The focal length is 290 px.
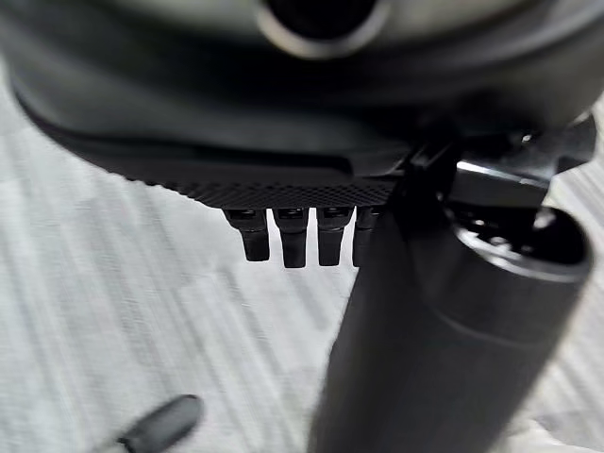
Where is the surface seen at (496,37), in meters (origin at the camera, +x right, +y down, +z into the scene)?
(0.028, -0.031, 0.044)

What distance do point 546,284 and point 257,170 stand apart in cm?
6.2

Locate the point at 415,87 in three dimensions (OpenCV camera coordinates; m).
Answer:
(0.017, -0.026, 0.049)

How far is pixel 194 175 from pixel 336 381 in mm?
80

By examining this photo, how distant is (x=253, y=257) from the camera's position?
0.166 meters

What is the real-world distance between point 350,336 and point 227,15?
0.083 metres

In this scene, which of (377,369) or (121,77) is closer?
(121,77)

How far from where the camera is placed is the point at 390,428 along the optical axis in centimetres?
8.5

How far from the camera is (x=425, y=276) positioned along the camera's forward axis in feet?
0.202

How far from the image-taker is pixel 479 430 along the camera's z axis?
0.075m

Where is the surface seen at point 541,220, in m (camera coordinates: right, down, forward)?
(0.050, -0.004, 0.063)

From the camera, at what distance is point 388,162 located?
0.062m

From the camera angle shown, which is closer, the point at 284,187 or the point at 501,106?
the point at 501,106

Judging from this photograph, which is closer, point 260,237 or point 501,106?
point 501,106

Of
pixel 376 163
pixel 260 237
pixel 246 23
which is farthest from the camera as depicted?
pixel 260 237

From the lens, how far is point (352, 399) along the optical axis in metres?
0.092

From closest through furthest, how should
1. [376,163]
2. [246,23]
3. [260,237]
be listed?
[246,23] → [376,163] → [260,237]

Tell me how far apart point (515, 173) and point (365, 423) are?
82mm

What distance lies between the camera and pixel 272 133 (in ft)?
0.185

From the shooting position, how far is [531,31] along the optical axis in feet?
0.138

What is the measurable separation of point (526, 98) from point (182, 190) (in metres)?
0.078

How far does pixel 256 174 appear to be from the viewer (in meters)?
0.066
